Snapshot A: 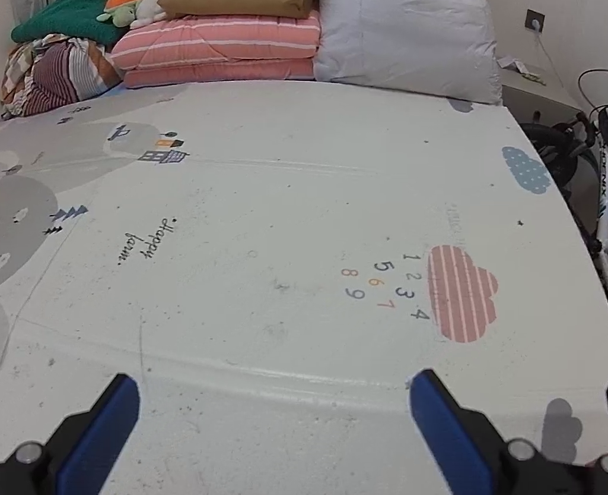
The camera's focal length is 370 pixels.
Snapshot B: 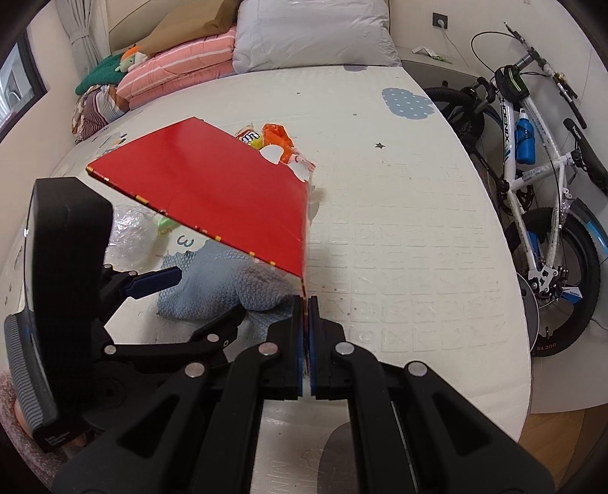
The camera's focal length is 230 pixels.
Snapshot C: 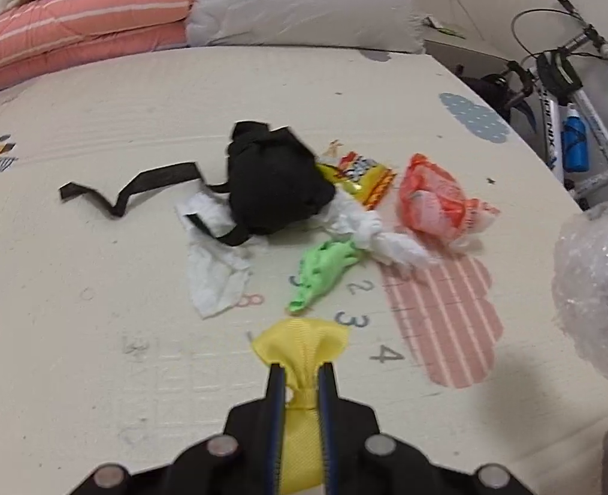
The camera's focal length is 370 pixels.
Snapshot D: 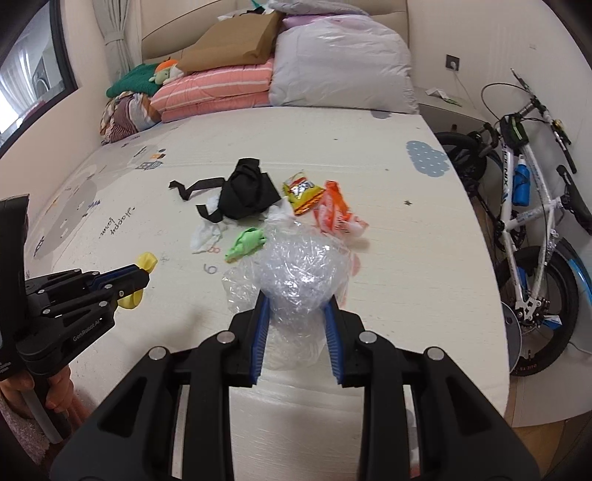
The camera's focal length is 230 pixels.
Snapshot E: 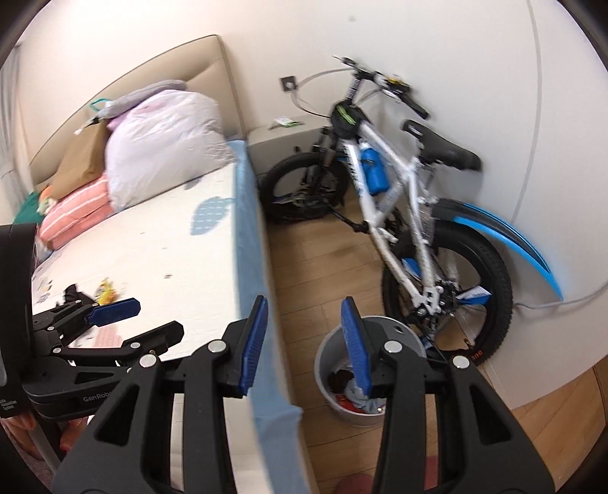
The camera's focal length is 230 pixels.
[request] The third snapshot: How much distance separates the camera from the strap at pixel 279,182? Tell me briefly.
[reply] About 27.9 centimetres.
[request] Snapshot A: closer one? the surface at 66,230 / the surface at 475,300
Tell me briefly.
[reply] The surface at 475,300 is in front.
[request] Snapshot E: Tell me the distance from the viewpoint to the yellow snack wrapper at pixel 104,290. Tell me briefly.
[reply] It's roughly 34.4 centimetres from the lens.
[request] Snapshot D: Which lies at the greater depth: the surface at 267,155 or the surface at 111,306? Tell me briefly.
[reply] That would be the surface at 267,155.
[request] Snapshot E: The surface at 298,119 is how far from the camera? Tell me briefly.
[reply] Estimated at 117.5 centimetres.
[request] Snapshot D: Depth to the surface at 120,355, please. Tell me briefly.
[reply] It's 22.5 centimetres away.
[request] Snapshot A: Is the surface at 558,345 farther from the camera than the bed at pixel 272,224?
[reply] no
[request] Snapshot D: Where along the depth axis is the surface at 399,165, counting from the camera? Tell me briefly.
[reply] 43.2 centimetres from the camera.
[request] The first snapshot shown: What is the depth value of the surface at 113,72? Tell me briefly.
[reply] 98.7 centimetres or so.
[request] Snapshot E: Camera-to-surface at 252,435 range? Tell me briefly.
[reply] Maybe 16.9 centimetres.
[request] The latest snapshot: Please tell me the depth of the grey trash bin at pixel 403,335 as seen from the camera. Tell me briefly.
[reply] It's 46.2 centimetres away.
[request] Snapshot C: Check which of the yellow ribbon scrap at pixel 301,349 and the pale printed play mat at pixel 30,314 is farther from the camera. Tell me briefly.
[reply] the pale printed play mat
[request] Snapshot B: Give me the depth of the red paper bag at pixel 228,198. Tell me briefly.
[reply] Looks like 10.1 centimetres.
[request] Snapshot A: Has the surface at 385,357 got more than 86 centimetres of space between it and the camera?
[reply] no
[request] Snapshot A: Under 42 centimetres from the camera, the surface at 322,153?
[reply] no
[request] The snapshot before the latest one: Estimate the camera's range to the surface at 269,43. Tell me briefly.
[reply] I'd estimate 60.4 centimetres.
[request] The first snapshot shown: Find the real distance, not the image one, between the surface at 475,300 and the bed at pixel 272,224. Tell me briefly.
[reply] Roughly 31.2 centimetres in a straight line.
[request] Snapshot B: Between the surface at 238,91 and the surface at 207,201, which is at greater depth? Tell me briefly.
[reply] The more distant is the surface at 238,91.
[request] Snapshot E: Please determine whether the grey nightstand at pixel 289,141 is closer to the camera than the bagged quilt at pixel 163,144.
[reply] no
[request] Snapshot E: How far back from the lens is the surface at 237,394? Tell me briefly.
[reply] Estimated at 6.5 centimetres.
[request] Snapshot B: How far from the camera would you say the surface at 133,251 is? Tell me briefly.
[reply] 20.8 centimetres from the camera.
